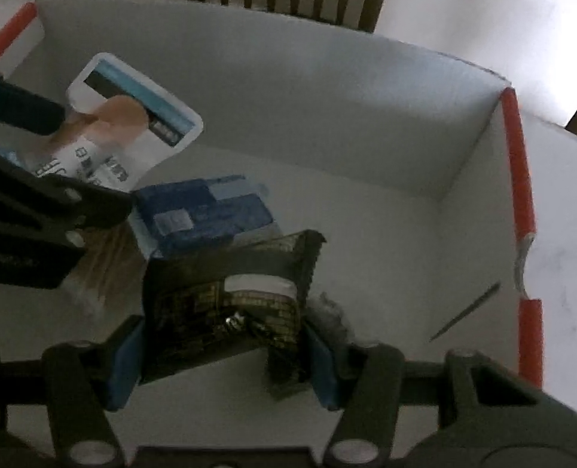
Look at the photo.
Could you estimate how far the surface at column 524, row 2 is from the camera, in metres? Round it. Seen from the camera, the surface at column 524, row 2 lies at a depth of 0.81 metres.
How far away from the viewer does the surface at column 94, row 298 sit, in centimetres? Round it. From the lens, the surface at column 94, row 298 is about 22 centimetres away.
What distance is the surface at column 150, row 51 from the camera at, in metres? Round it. Looking through the camera, the surface at column 150, row 51 is about 0.23 metres away.
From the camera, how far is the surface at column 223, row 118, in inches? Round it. The surface at column 223, row 118 has a depth from the camera of 11 inches.
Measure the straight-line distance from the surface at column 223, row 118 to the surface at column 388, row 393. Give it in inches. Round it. The distance of the surface at column 223, row 118 from the surface at column 388, row 393 is about 9 inches.
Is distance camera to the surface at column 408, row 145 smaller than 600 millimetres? yes
